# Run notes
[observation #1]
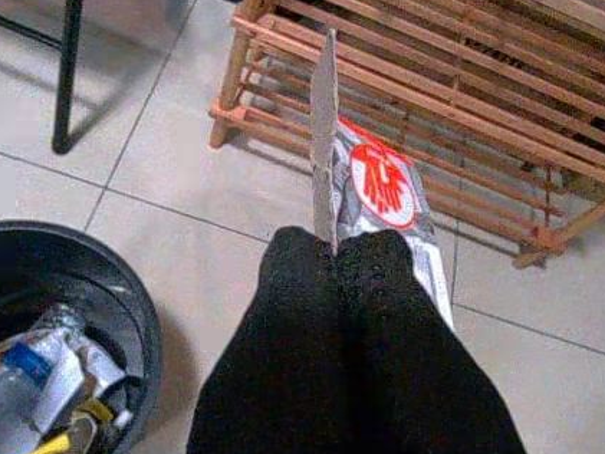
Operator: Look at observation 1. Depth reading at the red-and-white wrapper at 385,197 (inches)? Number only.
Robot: 6
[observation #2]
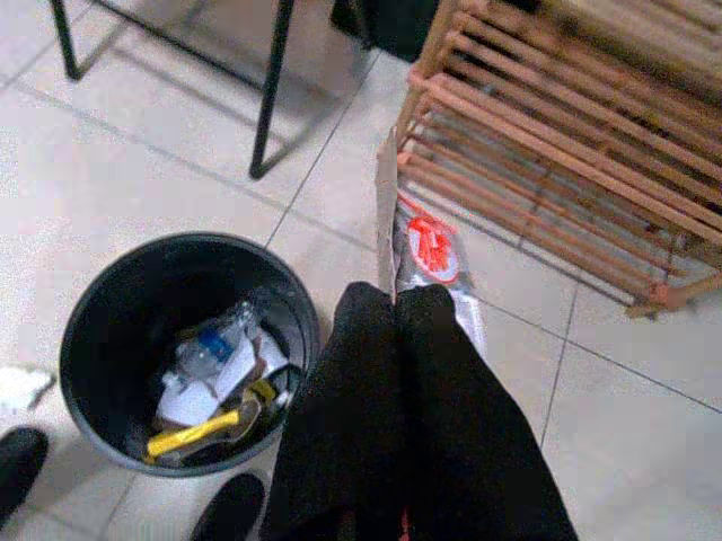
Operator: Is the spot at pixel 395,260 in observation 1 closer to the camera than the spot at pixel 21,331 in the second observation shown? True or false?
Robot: true
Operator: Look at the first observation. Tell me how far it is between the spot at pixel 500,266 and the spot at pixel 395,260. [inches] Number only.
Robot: 36
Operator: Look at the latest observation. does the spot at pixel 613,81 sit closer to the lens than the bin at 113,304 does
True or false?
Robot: false
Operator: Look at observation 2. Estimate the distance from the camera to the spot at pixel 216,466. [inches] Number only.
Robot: 18
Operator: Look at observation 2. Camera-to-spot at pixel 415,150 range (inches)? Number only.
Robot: 34
